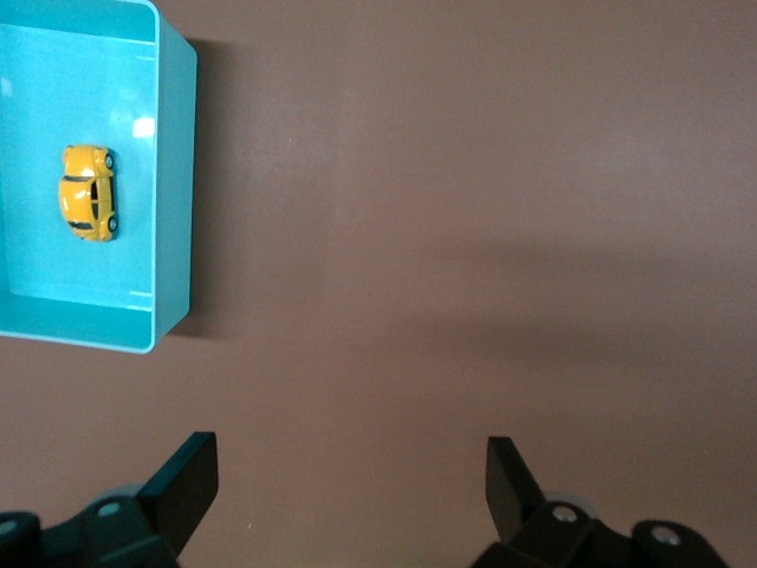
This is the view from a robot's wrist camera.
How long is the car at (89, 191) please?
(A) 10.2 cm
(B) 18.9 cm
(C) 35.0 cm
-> A
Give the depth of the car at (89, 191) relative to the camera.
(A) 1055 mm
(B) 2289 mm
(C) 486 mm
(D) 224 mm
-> C
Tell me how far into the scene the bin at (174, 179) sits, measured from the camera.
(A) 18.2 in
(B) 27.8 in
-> A
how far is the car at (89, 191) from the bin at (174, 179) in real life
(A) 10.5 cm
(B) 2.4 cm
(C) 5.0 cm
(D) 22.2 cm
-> A
